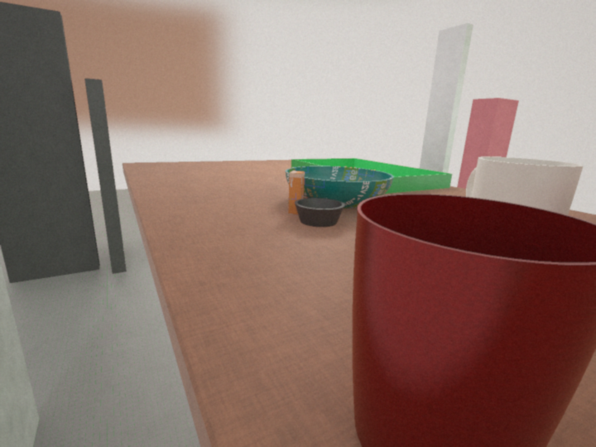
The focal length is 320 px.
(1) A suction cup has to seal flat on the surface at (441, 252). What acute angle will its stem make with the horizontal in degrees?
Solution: 0
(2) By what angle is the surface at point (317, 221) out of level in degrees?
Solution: 71
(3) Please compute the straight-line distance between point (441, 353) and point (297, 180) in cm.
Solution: 36.3
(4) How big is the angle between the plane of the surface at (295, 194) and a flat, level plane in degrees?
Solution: 90
